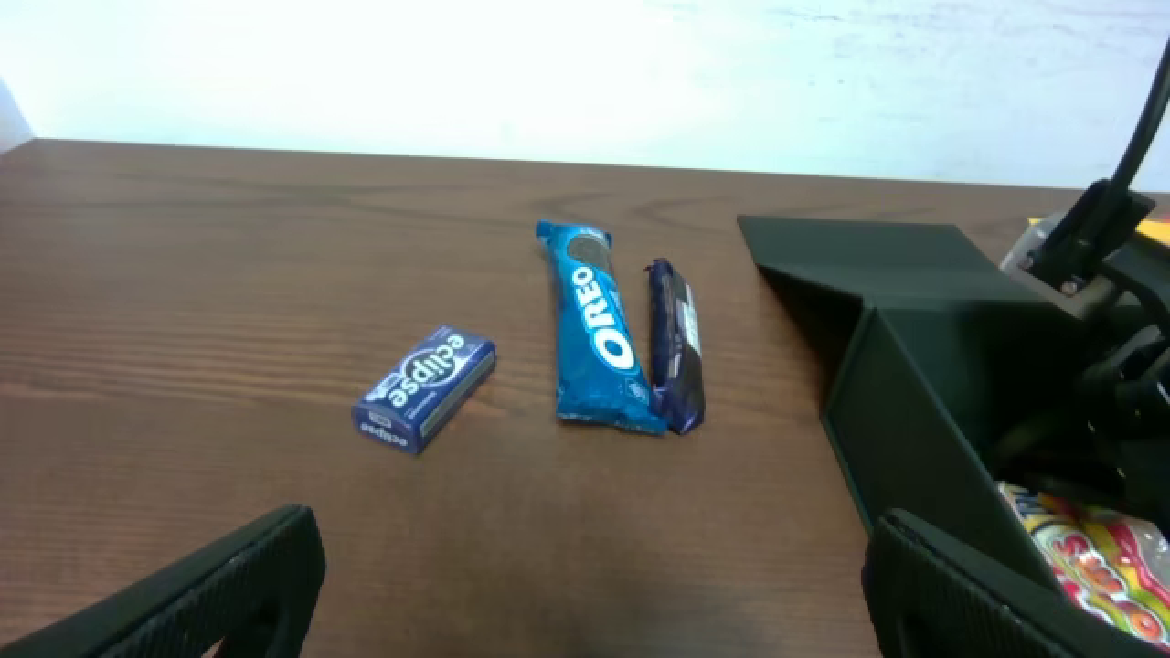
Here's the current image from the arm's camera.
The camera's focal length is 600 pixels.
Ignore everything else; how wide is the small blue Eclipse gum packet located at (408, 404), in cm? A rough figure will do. 4 cm
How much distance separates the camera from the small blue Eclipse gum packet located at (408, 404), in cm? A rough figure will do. 30 cm
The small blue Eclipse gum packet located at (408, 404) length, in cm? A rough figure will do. 8 cm
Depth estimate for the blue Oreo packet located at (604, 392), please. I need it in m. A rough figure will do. 0.30 m
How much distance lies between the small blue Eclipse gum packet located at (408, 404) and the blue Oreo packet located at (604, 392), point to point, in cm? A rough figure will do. 10 cm
